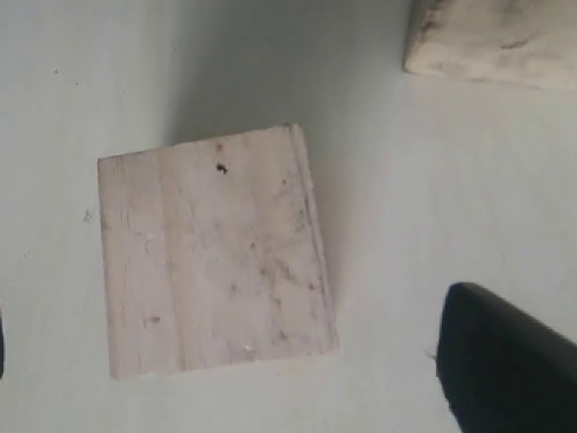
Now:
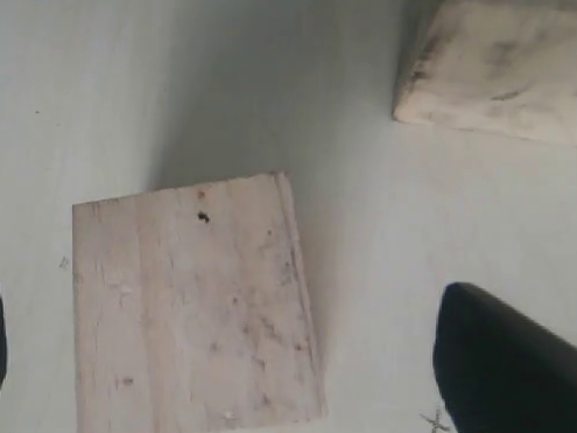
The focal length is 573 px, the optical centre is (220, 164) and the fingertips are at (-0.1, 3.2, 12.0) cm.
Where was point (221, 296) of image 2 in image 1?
[240, 241]
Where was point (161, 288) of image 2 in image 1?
[183, 235]
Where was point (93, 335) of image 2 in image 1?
[122, 278]
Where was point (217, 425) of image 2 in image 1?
[238, 357]
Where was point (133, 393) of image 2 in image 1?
[160, 331]
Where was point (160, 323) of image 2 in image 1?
[183, 267]
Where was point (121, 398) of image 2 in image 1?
[150, 335]
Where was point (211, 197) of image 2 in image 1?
[228, 149]
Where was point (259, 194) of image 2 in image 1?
[274, 145]
